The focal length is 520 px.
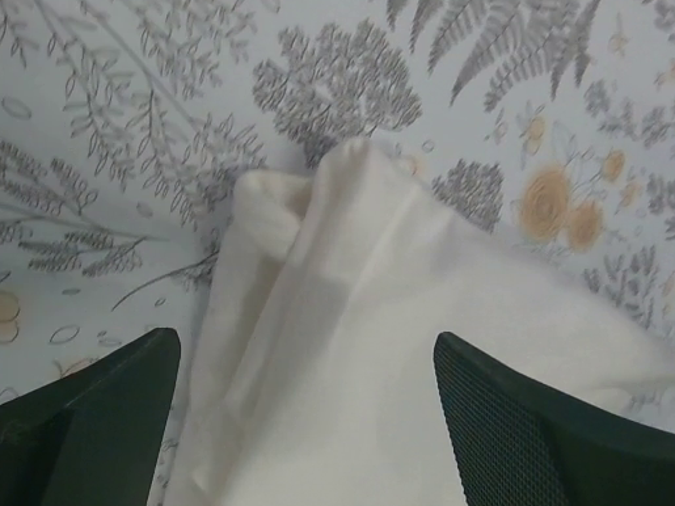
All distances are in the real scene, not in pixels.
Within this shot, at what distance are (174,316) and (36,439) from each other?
0.386 ft

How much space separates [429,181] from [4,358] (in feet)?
0.589

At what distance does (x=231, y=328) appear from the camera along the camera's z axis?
0.650 ft

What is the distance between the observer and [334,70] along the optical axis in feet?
0.648

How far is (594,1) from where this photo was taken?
0.861ft

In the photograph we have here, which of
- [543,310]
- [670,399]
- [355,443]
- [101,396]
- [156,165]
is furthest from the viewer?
[670,399]

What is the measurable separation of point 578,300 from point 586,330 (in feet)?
0.051

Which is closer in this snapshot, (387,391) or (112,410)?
(112,410)

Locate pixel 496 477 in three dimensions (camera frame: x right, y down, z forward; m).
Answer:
(0.031, 0.044, 0.099)

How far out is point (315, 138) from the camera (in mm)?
200

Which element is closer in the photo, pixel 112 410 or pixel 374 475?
pixel 112 410

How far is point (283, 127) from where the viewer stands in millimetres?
192

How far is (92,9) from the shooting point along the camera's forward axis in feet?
0.494

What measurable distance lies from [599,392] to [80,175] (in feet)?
0.826

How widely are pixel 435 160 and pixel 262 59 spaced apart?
0.091 metres

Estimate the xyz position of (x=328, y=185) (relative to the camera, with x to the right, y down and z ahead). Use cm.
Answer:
(-0.3, -2.3, 17.8)

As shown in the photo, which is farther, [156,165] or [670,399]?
[670,399]

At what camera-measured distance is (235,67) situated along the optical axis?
17.7cm

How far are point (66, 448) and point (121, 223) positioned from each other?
0.340 feet

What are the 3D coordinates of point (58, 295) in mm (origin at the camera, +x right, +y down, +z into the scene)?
(-92, 14, 163)

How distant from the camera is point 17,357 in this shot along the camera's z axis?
16.1cm

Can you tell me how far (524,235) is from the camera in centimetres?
27.8

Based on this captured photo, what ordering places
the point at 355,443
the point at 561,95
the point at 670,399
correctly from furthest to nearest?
the point at 670,399
the point at 561,95
the point at 355,443
